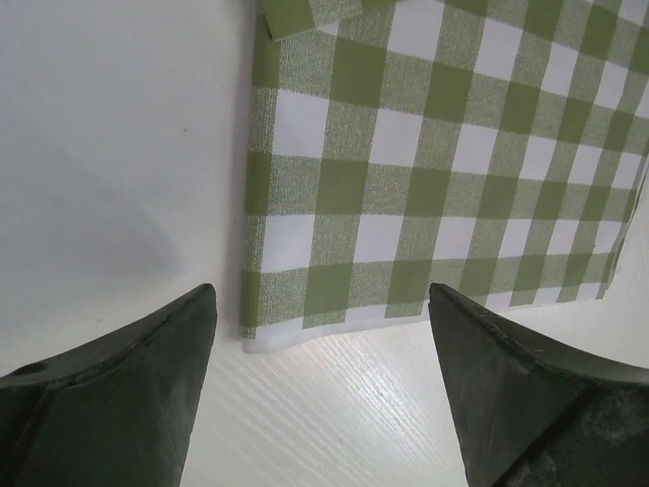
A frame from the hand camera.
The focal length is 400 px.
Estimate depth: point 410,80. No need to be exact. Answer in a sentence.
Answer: From where the picture was taken, point 410,80 is about 18 cm away.
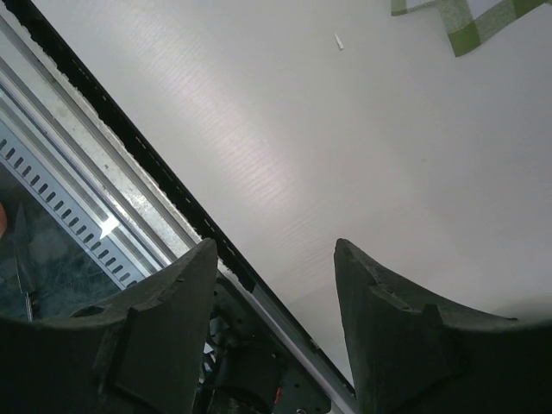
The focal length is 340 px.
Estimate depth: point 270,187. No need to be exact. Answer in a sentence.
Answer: From where the picture was taken, point 270,187 is about 29 cm away.
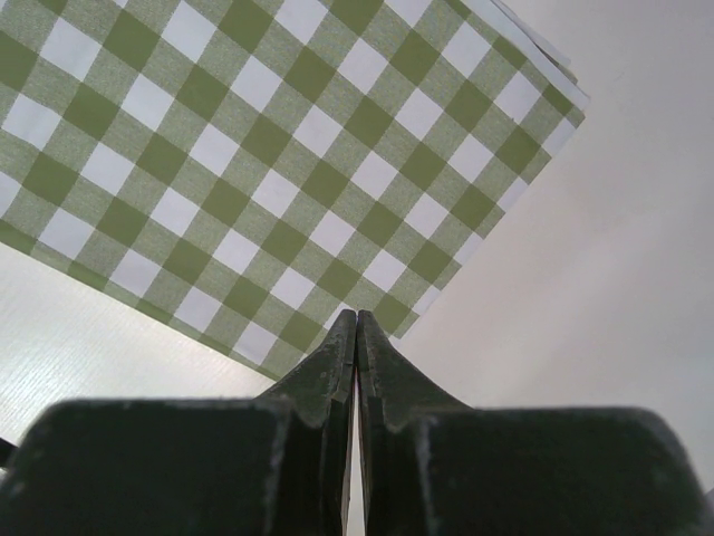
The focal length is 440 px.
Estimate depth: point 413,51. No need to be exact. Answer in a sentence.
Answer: From where the picture was taken, point 413,51 is about 28 cm away.
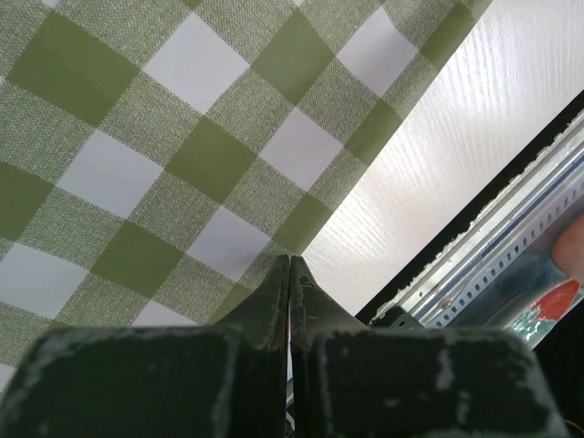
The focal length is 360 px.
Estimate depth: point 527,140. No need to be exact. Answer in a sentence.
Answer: From where the picture was taken, point 527,140 is about 26 cm away.
